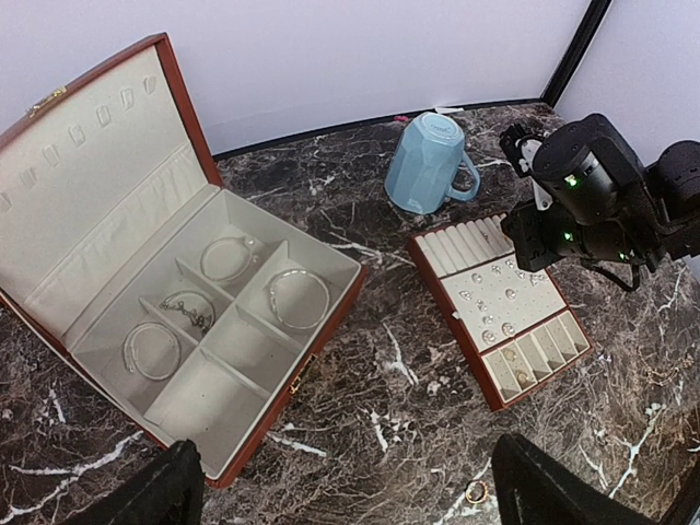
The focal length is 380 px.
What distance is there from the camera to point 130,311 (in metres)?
0.319

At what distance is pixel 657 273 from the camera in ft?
1.581

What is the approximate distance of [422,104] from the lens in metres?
0.617

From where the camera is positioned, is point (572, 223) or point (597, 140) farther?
point (572, 223)

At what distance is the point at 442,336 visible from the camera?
38.2cm

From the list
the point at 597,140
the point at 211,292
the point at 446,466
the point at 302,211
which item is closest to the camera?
the point at 597,140

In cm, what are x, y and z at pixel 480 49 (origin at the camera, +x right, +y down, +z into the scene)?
(24.5, -37.5, 55.4)

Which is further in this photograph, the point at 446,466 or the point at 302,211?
the point at 302,211

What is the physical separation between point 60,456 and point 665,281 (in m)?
0.871

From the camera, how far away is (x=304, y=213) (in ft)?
1.457

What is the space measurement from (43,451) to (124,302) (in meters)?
0.182

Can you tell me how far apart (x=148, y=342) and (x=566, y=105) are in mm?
956

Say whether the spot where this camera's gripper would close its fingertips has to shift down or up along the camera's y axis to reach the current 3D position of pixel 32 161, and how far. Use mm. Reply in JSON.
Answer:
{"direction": "up", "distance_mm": 128}

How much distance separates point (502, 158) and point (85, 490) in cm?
70.5

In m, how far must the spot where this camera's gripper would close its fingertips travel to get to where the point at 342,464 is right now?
0.243

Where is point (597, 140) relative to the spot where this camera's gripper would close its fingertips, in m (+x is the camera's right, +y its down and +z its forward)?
(0.171, -0.137, 0.111)

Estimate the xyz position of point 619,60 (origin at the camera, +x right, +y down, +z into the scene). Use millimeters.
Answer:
(594, -433, 563)

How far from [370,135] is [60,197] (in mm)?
428

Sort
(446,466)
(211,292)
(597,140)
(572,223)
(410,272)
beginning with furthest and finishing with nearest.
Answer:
(410,272) → (211,292) → (446,466) → (572,223) → (597,140)

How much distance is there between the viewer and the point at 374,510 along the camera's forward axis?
0.282 metres

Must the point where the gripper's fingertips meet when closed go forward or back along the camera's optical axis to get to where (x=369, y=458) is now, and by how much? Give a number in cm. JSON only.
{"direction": "forward", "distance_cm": 21.4}

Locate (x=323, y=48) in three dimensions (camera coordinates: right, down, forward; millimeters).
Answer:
(-23, -284, 440)

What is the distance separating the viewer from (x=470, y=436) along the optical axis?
0.326m

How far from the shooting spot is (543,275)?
1.358 ft

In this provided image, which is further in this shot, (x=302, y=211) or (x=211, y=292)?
(x=302, y=211)

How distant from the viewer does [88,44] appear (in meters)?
0.285

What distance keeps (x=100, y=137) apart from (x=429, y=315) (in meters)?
0.359
